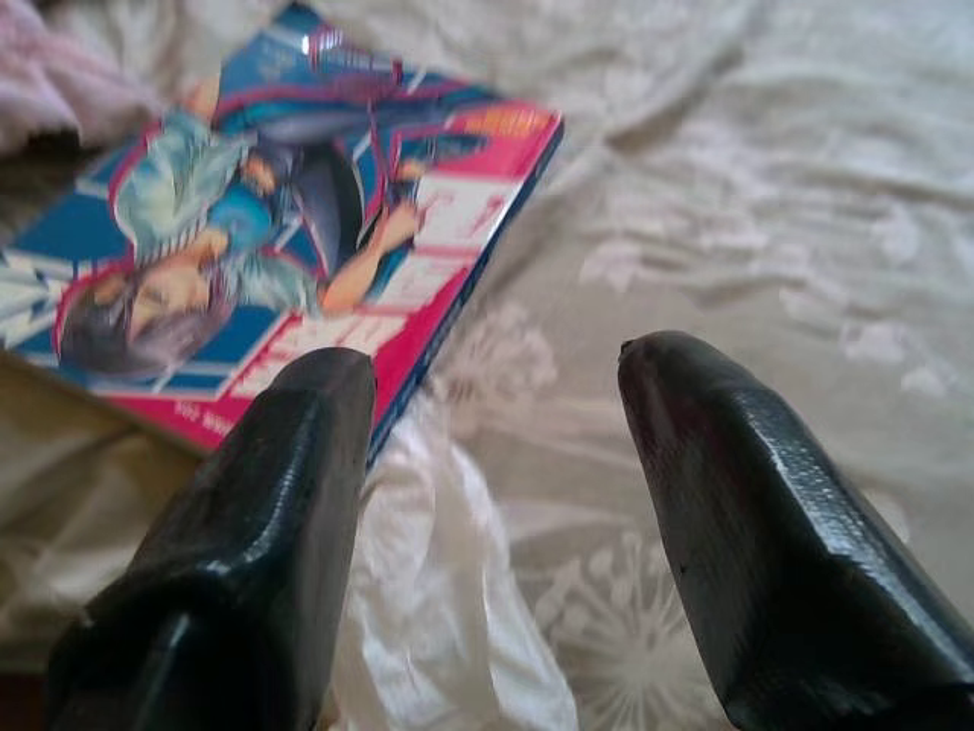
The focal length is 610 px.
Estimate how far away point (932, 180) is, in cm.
29.4
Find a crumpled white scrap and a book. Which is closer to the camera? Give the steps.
Crumpled white scrap: pixel (443, 641), depth ≈ 18.0 cm
Book: pixel (289, 242), depth ≈ 22.9 cm
Comparison: 18.0 < 22.9
Closer: crumpled white scrap
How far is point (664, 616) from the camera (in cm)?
18.8
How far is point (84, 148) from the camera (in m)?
0.251
